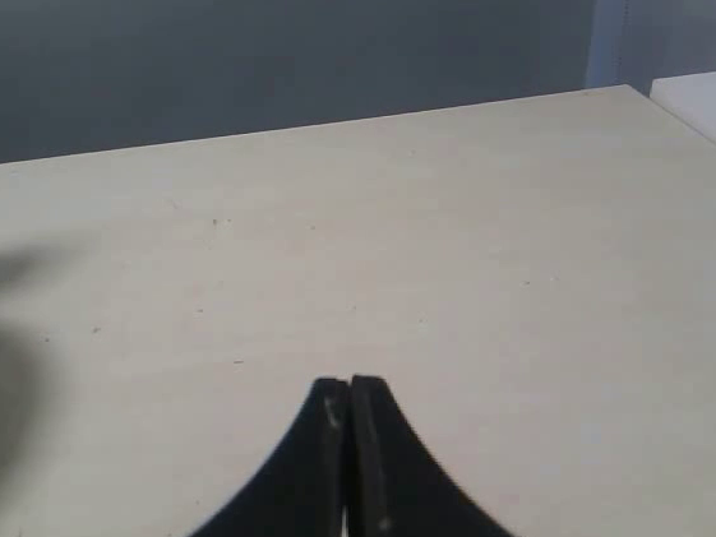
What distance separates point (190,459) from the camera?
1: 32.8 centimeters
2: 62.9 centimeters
1: 32.8 centimeters

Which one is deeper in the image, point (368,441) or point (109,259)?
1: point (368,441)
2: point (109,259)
2: point (109,259)

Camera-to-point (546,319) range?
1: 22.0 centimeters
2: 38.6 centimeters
2: 38.6 centimeters

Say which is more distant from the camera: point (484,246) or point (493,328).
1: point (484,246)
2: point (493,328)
1: point (484,246)

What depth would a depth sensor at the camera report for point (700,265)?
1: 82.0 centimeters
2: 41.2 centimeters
2: 41.2 centimeters

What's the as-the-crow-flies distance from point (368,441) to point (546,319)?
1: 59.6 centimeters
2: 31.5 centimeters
2: 31.5 centimeters

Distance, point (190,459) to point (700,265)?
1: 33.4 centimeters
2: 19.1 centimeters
1: 33.4 centimeters

